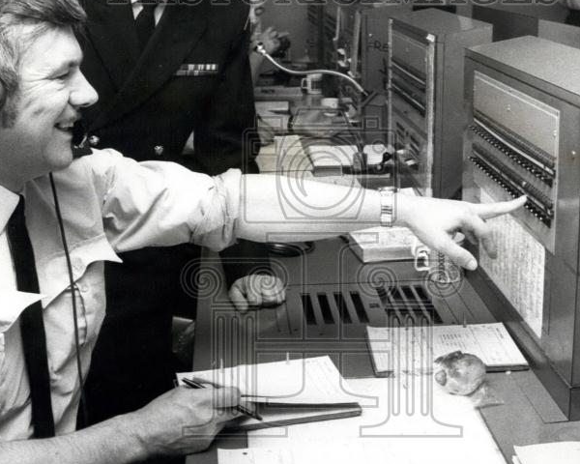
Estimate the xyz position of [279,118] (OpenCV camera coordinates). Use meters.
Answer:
(-0.05, -0.52, 4.25)

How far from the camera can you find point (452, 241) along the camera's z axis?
1.73m

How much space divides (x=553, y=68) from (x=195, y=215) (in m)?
0.74

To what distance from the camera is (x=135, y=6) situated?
2.50 meters

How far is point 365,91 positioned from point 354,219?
5.87 feet

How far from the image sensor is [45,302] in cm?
158

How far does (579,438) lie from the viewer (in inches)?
58.4

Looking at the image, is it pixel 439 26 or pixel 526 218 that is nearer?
pixel 526 218

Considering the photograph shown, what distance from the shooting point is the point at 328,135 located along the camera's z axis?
3834 millimetres

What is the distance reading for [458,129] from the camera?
7.96ft

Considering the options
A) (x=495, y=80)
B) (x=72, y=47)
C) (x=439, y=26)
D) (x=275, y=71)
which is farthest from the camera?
(x=275, y=71)

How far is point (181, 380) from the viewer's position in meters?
1.59

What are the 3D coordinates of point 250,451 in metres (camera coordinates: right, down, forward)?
(-0.06, 0.34, 1.48)

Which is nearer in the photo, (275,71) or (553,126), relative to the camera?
(553,126)

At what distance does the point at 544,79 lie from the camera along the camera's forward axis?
1.57 meters

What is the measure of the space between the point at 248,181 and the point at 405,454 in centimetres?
68

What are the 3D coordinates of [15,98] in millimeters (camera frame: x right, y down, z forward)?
(-410, -201, 1414)

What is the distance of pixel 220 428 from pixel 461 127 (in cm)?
121

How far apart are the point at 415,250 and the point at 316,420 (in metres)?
0.84

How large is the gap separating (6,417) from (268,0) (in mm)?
6091

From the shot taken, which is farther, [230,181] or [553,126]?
[230,181]

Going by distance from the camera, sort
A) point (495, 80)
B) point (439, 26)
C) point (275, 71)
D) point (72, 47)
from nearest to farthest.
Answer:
point (72, 47), point (495, 80), point (439, 26), point (275, 71)

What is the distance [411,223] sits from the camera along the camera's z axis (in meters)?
1.77
